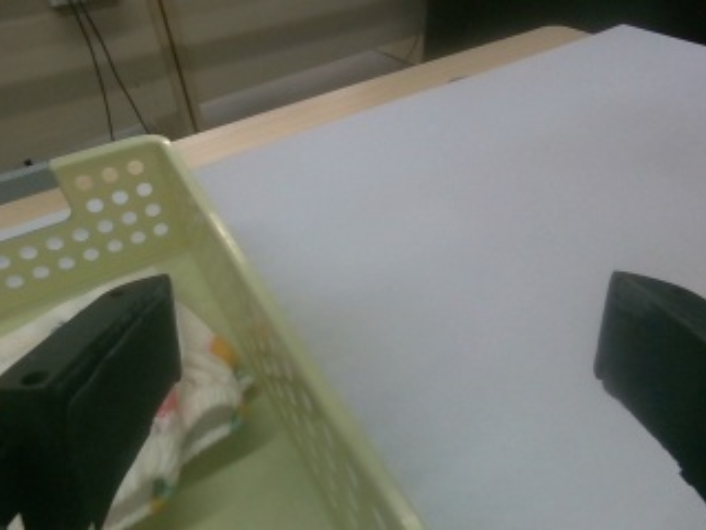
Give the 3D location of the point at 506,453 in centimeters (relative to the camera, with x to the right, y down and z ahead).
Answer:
(7.0, 8.6, 21.9)

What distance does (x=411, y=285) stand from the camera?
11.75 inches

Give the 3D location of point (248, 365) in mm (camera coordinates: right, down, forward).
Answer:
(-56, 53, 252)

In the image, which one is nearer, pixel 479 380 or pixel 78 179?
pixel 479 380

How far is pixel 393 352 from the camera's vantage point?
0.262m

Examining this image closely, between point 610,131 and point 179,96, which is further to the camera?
point 179,96

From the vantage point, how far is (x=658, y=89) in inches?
19.21

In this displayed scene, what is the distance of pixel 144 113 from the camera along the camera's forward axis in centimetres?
135.2

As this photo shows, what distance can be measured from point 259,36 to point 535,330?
1.448m

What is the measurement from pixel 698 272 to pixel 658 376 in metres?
0.274

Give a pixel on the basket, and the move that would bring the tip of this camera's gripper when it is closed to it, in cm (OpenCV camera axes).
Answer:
[120,193], offset (-15.0, -5.2, 17.7)

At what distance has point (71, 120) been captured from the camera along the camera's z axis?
1.236 m

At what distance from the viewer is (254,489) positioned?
8.17 inches

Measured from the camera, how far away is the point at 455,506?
20.2 cm

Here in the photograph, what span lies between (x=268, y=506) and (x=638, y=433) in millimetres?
172

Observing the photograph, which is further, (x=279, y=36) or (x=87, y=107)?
(x=279, y=36)

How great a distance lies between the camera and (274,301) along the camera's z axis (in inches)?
7.10

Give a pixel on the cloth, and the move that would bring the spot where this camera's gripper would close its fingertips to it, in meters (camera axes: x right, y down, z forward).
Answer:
(204, 383), offset (-0.075, 0.047, 0.103)

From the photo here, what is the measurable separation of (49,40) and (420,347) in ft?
4.200
